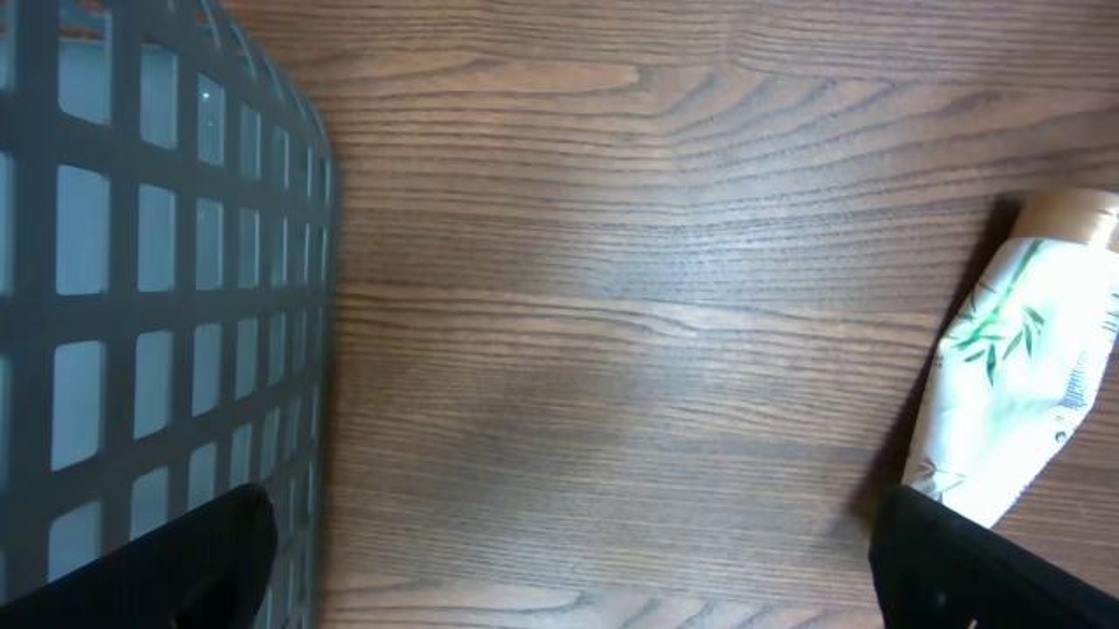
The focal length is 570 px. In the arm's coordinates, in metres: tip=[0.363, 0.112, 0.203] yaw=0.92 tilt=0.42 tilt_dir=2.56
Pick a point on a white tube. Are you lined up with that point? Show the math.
White tube: at (1023, 348)
Where the gripper would land: (572, 366)
Offset right in the image: about 0.215 m
Offset up in the image: about 0.015 m
Image right, in the arm's axes = (cos(yaw), sin(yaw)) = (cos(0.92), sin(0.92)) = (0.606, 0.796)
Image up, in the arm's axes = (-sin(yaw), cos(yaw)) = (-0.796, 0.606)
Move = offset right * image right + offset up * image up = 0.215 * (0.606, 0.796) + 0.015 * (-0.796, 0.606) = (0.118, 0.180) m
Target = tip + move = (0.363, 0.112) + (0.118, 0.180) = (0.481, 0.292) m
Distance to move = sqrt(0.118^2 + 0.180^2) = 0.215 m
Lined up (within 0.02 m)? 0.215 >= 0.02, so no
